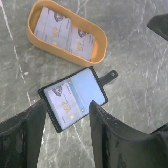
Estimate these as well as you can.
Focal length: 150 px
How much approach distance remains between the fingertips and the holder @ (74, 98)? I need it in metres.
0.117
